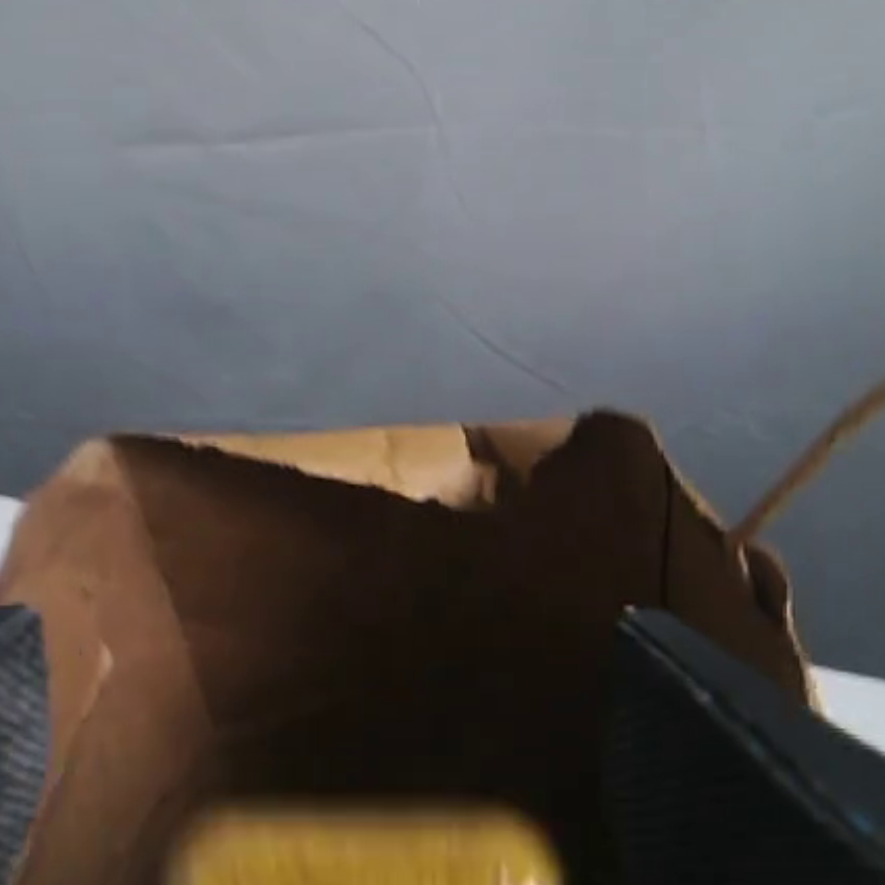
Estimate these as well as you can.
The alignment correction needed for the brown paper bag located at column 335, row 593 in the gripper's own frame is 0.8 cm right and 7.3 cm down.
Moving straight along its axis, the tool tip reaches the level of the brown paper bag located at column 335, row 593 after 16.9 cm.
